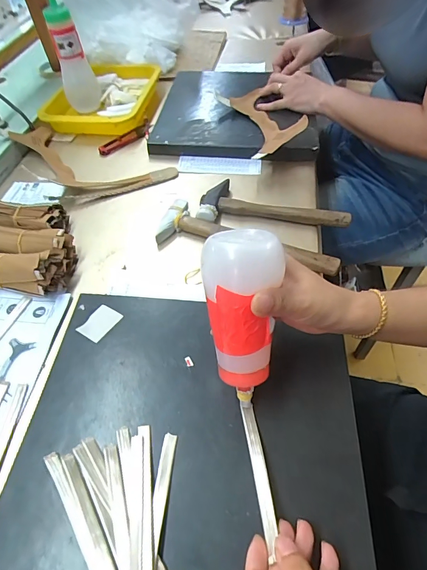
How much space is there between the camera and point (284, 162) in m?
0.608

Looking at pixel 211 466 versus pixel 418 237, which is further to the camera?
pixel 418 237

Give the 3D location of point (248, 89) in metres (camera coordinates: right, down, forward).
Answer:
(0.073, -0.409, 0.740)

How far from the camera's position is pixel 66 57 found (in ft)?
2.158

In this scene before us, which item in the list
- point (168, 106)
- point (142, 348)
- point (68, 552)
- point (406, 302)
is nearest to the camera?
point (68, 552)

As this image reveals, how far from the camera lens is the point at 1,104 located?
0.637m

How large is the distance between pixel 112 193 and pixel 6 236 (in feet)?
0.570

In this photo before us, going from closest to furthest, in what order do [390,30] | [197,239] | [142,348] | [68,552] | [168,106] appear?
[68,552] < [142,348] < [197,239] < [390,30] < [168,106]

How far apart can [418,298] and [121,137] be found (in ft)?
1.870

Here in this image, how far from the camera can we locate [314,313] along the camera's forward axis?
0.293 meters

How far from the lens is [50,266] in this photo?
426 mm

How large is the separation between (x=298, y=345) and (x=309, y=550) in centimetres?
16.6

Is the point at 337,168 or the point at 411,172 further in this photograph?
the point at 337,168

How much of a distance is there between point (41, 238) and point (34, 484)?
0.291m

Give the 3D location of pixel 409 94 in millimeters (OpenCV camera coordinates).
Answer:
(335, -327, 606)

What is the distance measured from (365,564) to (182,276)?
33.5 cm

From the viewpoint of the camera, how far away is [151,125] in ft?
2.248

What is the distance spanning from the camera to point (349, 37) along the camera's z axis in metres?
0.678

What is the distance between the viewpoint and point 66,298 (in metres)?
0.444

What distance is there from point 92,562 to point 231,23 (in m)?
1.236

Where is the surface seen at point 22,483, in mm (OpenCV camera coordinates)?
(-163, 169, 303)

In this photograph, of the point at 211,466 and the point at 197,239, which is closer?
the point at 211,466

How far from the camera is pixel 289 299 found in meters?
0.279
